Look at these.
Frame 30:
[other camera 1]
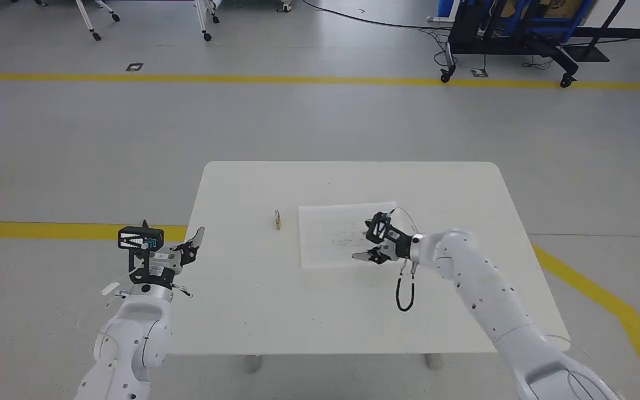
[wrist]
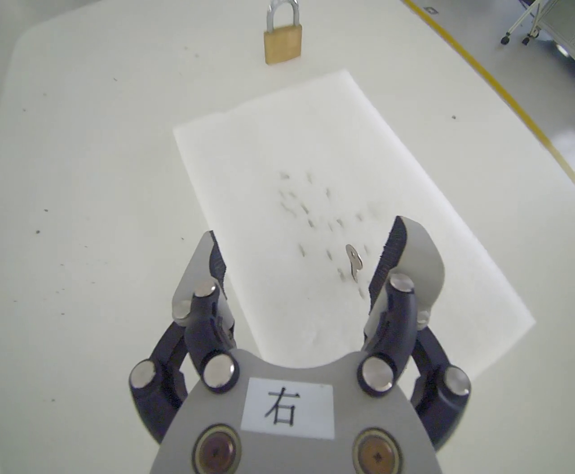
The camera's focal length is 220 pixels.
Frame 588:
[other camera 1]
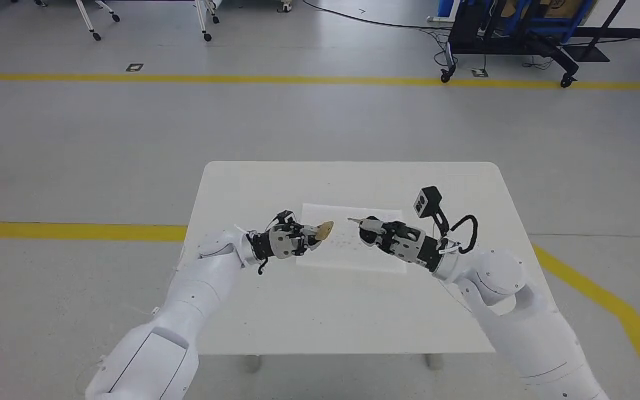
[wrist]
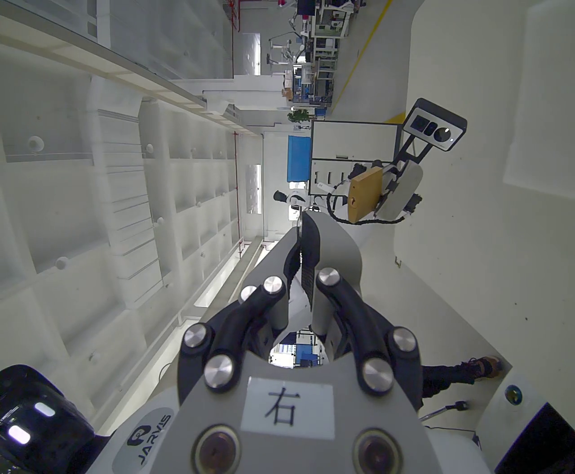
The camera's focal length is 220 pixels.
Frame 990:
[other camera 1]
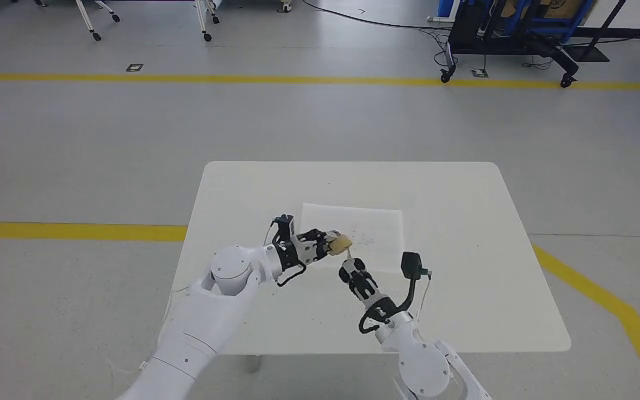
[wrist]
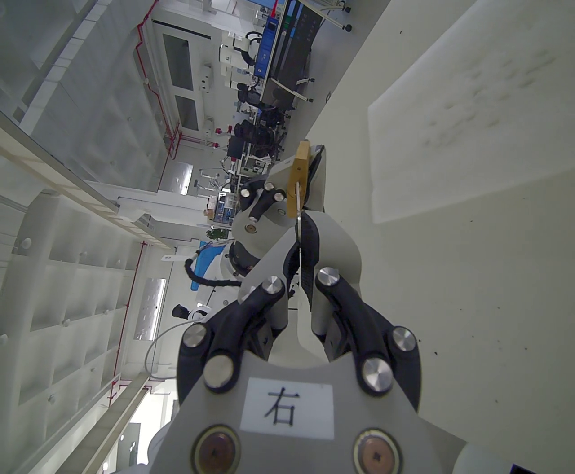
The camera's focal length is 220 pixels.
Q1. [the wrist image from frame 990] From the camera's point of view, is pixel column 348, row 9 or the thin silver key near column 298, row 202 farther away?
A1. Pixel column 348, row 9

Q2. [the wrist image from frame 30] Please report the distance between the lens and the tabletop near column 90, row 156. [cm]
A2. 20.0 cm

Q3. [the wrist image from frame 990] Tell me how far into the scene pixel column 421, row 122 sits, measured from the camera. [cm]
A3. 24.7 cm

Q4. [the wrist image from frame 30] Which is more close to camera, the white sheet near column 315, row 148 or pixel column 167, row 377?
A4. Pixel column 167, row 377

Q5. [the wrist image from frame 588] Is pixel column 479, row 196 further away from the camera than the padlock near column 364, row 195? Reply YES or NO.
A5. YES

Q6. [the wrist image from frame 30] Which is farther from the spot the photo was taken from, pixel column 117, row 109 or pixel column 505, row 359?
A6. Pixel column 117, row 109

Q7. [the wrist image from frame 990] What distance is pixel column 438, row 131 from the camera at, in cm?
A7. 22.5 cm

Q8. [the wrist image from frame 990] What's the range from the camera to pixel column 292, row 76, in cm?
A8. 301.1 cm

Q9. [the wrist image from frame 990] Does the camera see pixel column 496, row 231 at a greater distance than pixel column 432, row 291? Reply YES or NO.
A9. NO

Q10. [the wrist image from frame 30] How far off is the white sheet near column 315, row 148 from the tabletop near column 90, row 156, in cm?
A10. 22.2 cm

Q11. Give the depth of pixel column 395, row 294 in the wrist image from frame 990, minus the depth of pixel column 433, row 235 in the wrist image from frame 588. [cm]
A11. -16.5 cm

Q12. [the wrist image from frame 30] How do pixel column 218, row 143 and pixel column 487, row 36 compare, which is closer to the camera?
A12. Pixel column 218, row 143

